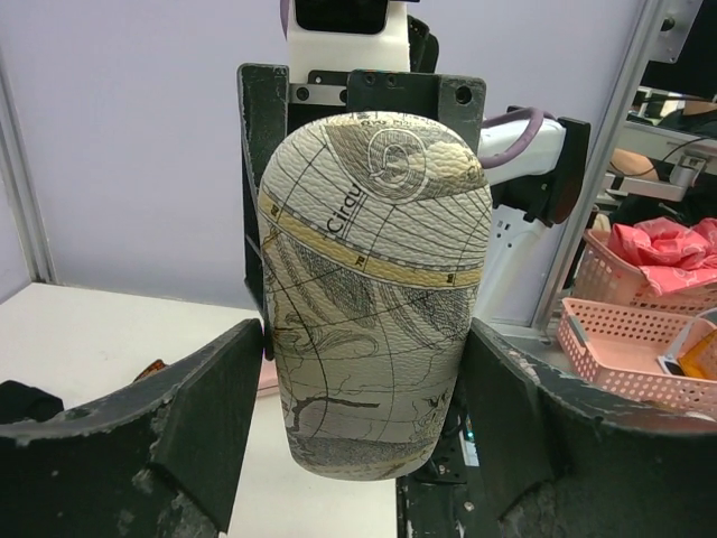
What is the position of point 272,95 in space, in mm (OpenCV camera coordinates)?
(-39, -72, 183)

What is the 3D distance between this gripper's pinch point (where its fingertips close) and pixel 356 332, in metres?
0.028

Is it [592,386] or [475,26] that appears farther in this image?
[475,26]

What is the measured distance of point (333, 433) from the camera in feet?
0.483

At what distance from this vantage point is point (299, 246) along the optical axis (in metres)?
0.111

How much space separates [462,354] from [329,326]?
4.2 cm

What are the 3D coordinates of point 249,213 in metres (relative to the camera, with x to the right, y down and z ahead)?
(-0.052, -0.025, 0.198)

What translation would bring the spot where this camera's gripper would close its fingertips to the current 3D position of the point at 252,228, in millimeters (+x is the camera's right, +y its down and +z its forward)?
(-49, -38, 52)

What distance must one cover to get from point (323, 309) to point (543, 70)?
71.0cm

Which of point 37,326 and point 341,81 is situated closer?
point 341,81

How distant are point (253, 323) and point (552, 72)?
71.6cm

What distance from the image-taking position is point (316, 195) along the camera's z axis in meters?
0.107

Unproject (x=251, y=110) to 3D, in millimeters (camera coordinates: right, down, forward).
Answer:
(-48, -66, 182)

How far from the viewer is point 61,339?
2.296 ft

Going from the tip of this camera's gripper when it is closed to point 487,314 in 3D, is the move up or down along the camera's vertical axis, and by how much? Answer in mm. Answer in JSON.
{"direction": "down", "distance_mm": 38}

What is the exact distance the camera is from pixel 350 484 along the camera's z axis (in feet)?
1.768

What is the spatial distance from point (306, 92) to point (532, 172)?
0.337 meters

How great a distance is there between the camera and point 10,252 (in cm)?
79.8

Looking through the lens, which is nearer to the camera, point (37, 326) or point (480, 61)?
point (480, 61)

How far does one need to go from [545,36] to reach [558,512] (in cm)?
74.7

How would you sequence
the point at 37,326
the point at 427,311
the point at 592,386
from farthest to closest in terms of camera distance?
1. the point at 37,326
2. the point at 427,311
3. the point at 592,386

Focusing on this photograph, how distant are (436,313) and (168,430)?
7.3 centimetres

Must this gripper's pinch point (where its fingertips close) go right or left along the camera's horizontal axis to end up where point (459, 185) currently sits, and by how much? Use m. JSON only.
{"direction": "right", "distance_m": 0.026}

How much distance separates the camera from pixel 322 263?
0.369 ft

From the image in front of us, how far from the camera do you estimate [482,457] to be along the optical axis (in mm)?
113

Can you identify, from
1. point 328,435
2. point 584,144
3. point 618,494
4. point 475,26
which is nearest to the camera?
point 618,494

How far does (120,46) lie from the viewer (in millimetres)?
692
